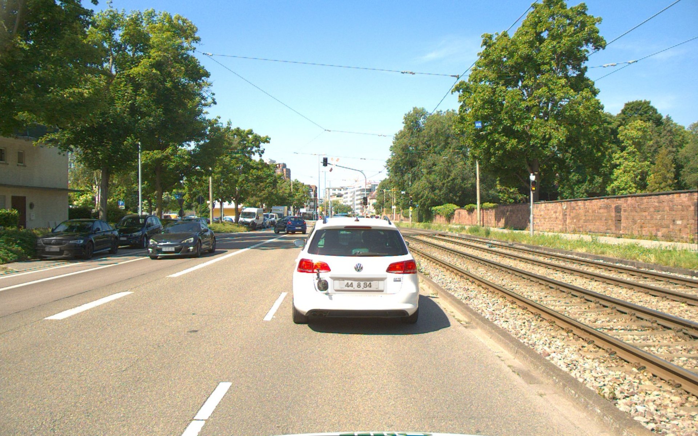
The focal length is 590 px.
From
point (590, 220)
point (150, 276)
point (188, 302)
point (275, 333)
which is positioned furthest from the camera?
point (590, 220)

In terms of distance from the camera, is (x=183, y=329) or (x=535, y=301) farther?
(x=535, y=301)

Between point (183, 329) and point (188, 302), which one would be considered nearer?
point (183, 329)

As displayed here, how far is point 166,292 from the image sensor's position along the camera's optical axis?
1135 centimetres

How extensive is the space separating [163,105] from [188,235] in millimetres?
13974

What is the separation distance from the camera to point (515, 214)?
160 ft

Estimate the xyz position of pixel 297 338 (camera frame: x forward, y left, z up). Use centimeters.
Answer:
(722, 70, -145)

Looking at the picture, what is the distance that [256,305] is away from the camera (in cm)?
967

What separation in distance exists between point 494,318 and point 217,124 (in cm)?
4089

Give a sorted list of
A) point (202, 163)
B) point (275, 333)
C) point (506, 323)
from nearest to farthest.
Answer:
1. point (275, 333)
2. point (506, 323)
3. point (202, 163)

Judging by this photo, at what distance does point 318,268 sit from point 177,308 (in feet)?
10.4

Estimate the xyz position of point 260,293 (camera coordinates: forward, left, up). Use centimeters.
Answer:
(1103, 178, -142)

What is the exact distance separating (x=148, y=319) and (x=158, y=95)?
30.4 metres

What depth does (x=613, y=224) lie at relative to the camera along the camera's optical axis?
102 ft

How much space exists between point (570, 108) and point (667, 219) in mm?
15453

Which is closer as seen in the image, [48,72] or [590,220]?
[48,72]

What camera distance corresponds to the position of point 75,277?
14.9 metres

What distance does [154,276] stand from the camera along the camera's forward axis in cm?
1426

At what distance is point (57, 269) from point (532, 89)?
3672 centimetres

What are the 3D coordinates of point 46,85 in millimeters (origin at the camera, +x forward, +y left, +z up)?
(22112, 11615, 4624)

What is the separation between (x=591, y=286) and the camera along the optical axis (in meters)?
12.6

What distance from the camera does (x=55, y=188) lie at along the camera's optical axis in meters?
39.9

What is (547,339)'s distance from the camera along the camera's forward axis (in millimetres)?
7160
